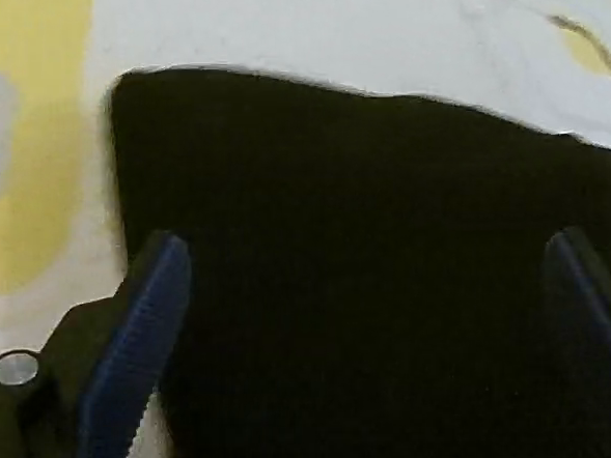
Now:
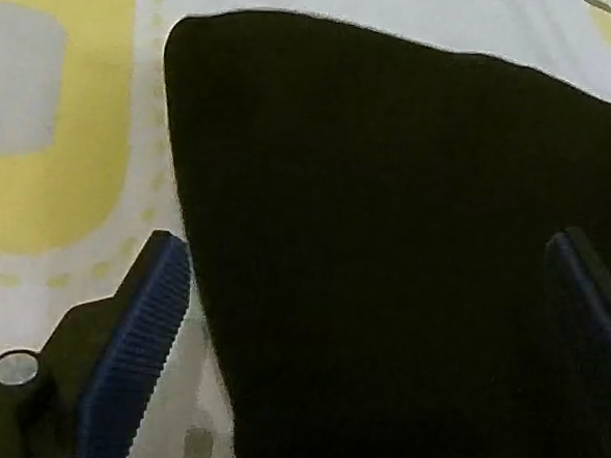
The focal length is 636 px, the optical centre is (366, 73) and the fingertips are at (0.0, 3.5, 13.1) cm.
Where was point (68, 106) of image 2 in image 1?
[19, 158]
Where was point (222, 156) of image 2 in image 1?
[167, 201]
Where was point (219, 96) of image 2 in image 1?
[163, 146]
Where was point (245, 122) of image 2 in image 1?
[181, 171]
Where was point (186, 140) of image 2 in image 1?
[129, 189]
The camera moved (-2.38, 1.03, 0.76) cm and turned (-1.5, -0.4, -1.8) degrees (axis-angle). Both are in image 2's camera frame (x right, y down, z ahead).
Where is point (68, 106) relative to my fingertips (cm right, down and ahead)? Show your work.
In image 1: (19, 158)
Lens distortion: too large to triangulate
Depth by eye ≈ 19.1 cm
Right of the camera ≈ -9.7 cm
Down from the camera ≈ 1.1 cm
From the fingertips = (right, down, depth) − fingertips = (-9.7, 1.1, 19.1) − (0.0, 3.5, 13.1) = (-9.7, -2.4, 6.0) cm
Between the fingers? no
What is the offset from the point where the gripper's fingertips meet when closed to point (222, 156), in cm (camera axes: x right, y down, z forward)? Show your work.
In image 1: (167, 201)
Lens distortion: too large to triangulate
Depth by eye ≈ 19.9 cm
Right of the camera = (x − centre x) × depth ÷ focal length = (222 − 366) × 19.9 ÷ 636 = -4.5 cm
Down from the camera = (y − centre y) × depth ÷ focal length = (156 − 73) × 19.9 ÷ 636 = 2.6 cm
From the fingertips = (right, down, depth) − fingertips = (-4.5, 2.6, 19.9) − (0.0, 3.5, 13.1) = (-4.5, -0.9, 6.8) cm
Between the fingers? no
